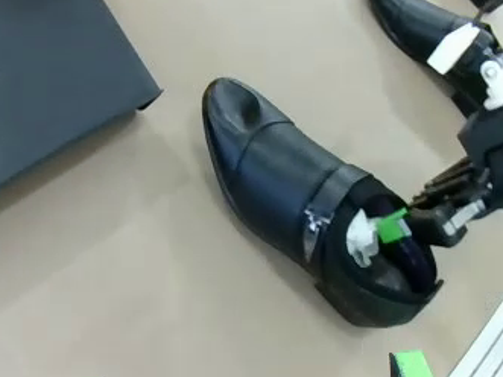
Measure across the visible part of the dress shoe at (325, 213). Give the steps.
Actual size ≈ 26.4 cm
Opposite edges: (203, 100), (423, 305)
Size in pixels = √((423 - 203)² + (305 - 100)²) = 301 px
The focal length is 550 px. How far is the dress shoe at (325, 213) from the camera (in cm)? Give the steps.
Distance from the camera = focal length × actual size / size in pixels = 550 × 26.4 / 301 = 48.2 cm
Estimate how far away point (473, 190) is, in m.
0.375
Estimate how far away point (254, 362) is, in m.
0.470
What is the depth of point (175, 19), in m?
0.577
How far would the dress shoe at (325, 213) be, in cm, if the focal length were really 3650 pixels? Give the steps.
Distance from the camera = focal length × actual size / size in pixels = 3650 × 26.4 / 301 = 320.1 cm
